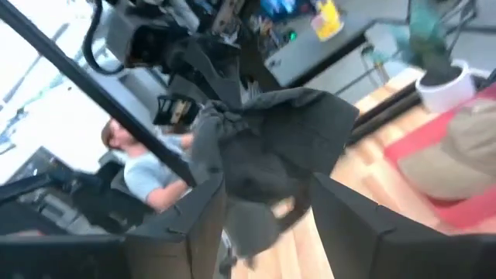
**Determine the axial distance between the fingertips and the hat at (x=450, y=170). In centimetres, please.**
Approx. 27.0 centimetres

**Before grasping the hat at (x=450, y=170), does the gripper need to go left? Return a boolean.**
False

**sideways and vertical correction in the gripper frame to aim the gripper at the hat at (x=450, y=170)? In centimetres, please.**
Right: 32.5 centimetres and down: 13.2 centimetres

